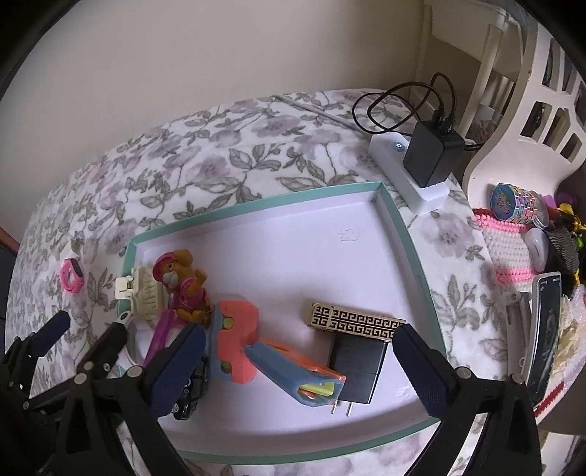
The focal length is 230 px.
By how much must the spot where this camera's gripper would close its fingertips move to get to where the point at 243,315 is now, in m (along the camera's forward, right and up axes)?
(0.043, -0.044, -0.009)

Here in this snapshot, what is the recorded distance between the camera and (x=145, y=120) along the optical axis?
0.352m

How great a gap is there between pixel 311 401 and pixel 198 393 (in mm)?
94

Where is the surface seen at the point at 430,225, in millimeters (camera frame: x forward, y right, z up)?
(218, 149, 36)

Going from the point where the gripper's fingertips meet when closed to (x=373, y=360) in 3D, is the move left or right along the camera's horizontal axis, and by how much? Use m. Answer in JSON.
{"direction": "right", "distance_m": 0.054}

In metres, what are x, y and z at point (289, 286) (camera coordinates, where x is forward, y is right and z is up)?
(0.201, -0.007, -0.025)

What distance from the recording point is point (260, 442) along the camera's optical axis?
0.474ft

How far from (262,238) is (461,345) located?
22.6 centimetres

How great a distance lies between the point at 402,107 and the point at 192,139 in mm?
384

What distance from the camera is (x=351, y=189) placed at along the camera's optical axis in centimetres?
21.4

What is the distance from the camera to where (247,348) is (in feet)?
0.494

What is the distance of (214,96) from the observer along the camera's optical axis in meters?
0.354

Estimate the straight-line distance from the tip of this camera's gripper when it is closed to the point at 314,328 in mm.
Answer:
61

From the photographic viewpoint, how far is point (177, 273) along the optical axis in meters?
0.181

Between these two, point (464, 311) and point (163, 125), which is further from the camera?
point (163, 125)

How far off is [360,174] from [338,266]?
0.124 metres

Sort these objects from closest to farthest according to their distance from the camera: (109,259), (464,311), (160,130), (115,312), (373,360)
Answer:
(373,360)
(464,311)
(115,312)
(109,259)
(160,130)

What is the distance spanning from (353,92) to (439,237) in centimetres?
33.8

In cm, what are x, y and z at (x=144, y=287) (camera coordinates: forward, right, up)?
(18.1, -14.8, -2.9)

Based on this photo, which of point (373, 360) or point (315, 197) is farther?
point (315, 197)

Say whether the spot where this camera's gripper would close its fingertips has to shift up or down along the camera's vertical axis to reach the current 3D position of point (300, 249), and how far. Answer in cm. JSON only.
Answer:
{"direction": "up", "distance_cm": 4.4}

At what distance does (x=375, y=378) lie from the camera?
140mm

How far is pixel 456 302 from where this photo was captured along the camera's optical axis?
0.181 meters

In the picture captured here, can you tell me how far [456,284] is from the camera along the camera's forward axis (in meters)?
0.188

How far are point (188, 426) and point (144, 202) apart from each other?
293 millimetres

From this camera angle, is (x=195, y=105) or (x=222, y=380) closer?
(x=222, y=380)

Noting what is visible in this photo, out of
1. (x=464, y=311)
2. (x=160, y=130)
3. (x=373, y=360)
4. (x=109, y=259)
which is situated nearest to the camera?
(x=373, y=360)
